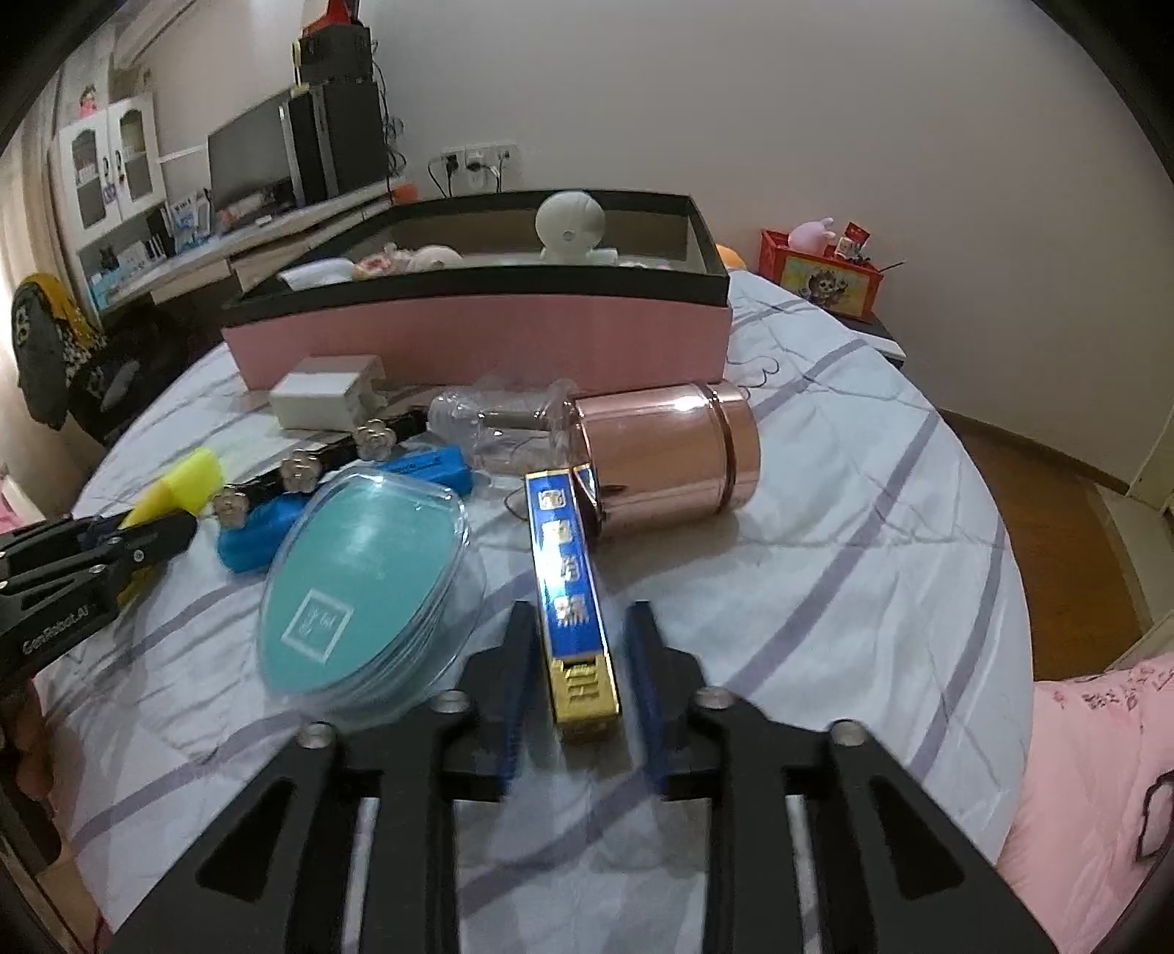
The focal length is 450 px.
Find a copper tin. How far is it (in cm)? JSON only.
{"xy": [661, 456], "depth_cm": 11.9}
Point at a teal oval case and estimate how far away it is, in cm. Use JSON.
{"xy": [360, 580], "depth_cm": 10.0}
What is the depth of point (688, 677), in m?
0.085
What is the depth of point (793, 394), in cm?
19.5
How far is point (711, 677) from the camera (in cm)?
10.8
